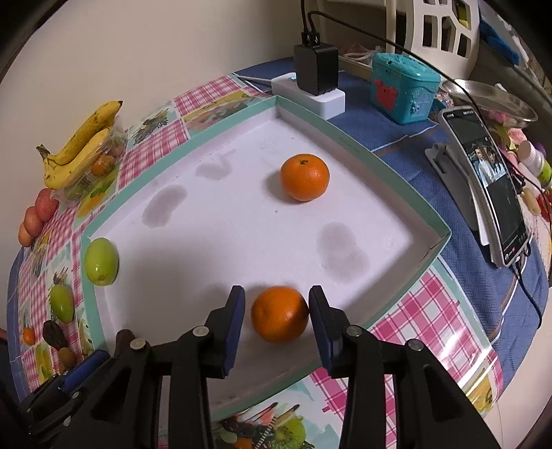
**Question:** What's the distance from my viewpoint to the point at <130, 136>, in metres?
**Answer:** 0.326 m

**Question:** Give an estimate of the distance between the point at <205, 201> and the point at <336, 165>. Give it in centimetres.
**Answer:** 12.9 cm

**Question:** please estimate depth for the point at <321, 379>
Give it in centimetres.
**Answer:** 11.6 cm

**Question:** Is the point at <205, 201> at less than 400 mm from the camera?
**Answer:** yep

